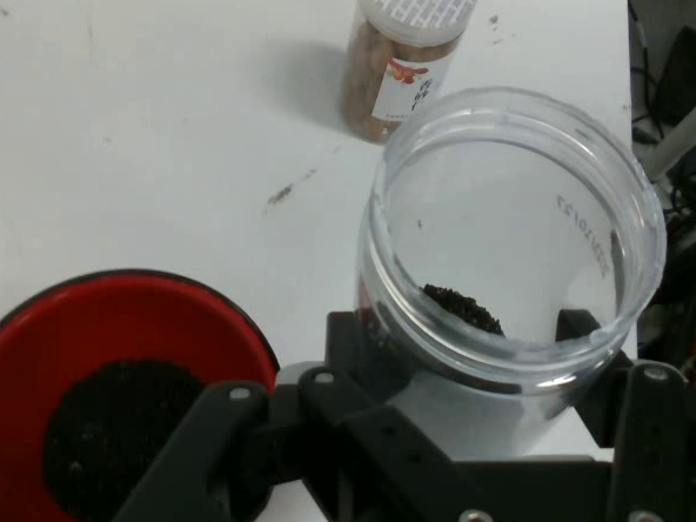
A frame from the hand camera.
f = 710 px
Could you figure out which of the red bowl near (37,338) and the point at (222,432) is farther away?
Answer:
The red bowl near (37,338).
